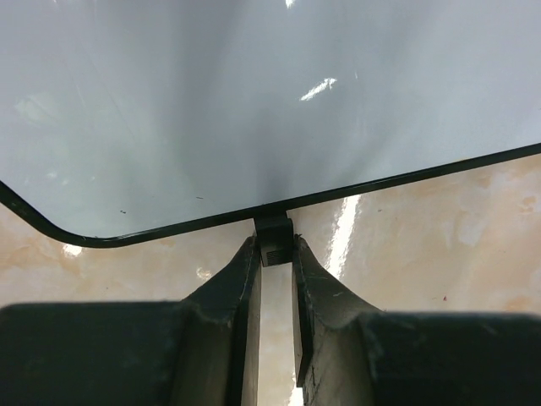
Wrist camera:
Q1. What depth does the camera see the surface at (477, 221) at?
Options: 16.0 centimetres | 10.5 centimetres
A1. 16.0 centimetres

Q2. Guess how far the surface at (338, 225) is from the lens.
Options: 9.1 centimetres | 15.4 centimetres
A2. 15.4 centimetres

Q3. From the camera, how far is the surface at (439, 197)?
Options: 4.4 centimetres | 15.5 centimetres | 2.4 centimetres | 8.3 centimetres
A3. 15.5 centimetres

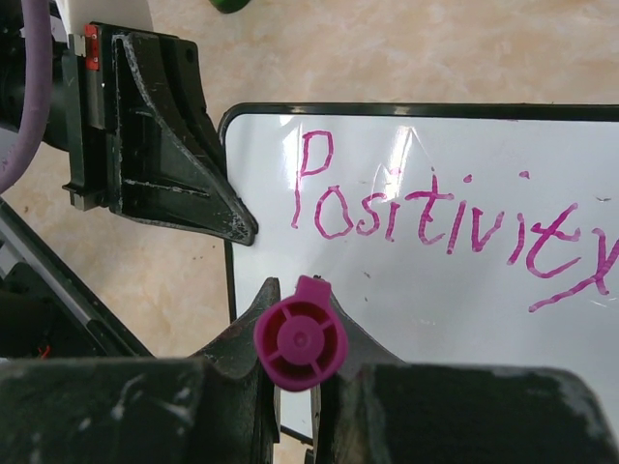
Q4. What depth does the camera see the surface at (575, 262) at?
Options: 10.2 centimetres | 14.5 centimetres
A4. 14.5 centimetres

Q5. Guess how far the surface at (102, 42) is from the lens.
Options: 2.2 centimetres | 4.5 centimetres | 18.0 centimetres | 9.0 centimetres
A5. 18.0 centimetres

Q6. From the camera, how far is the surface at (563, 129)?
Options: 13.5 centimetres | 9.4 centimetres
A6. 13.5 centimetres

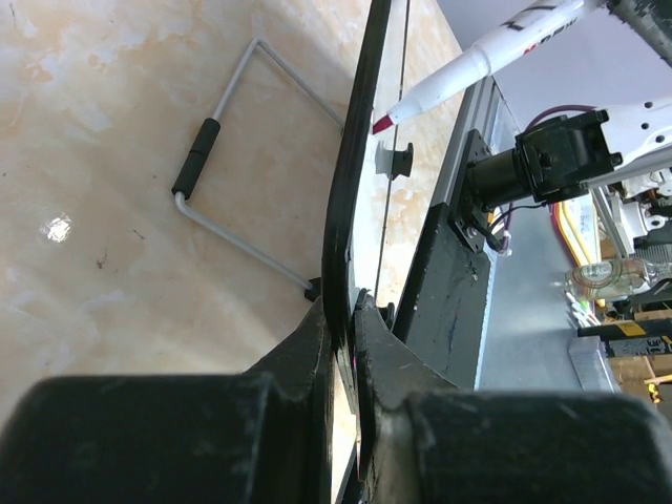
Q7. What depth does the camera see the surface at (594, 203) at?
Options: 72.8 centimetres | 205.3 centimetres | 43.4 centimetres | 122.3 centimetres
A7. 122.3 centimetres

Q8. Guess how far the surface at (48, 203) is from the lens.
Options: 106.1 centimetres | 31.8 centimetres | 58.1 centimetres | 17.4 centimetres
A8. 17.4 centimetres

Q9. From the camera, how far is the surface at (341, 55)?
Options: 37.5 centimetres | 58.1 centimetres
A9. 37.5 centimetres

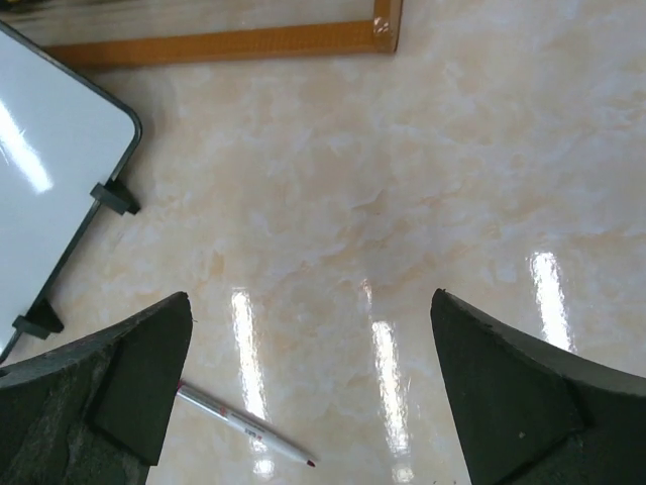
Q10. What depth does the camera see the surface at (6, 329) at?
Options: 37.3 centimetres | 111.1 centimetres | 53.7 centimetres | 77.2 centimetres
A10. 37.3 centimetres

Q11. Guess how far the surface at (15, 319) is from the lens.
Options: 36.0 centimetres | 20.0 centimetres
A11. 36.0 centimetres

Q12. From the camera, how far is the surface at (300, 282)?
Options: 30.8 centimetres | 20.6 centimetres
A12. 30.8 centimetres

